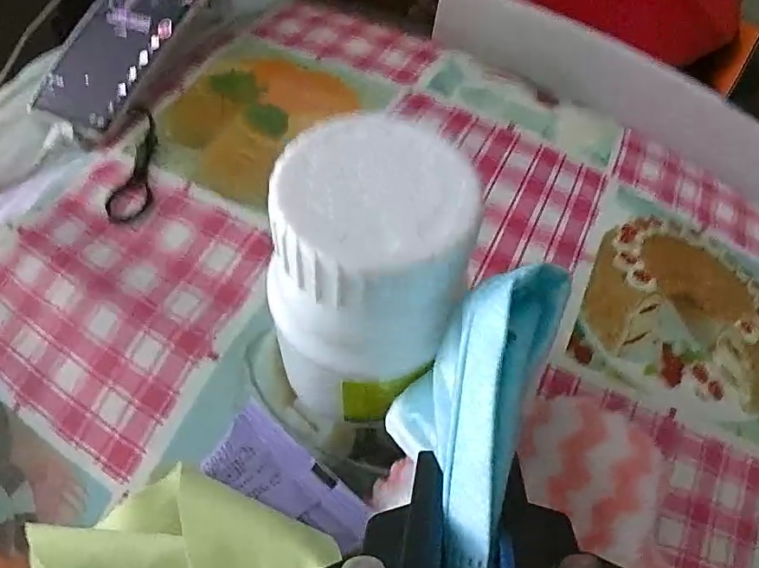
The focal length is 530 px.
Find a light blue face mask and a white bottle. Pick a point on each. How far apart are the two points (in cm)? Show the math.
Light blue face mask: pixel (496, 376), depth ≈ 9.6 cm
White bottle: pixel (366, 255), depth ≈ 10.7 cm
Gap across the image ≈ 3.5 cm
Depth gap = 10.7 - 9.6 = 1.1 cm
Total distance = √(gap across the image² + depth gap²) = √(3.5² + 1.1²) = 3.7 cm
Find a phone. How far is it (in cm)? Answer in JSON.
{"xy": [142, 22], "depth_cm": 22.7}
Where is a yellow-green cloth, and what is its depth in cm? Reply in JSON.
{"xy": [142, 558], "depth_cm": 12.8}
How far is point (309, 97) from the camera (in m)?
0.26
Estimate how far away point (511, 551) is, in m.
0.08
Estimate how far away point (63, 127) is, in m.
0.21
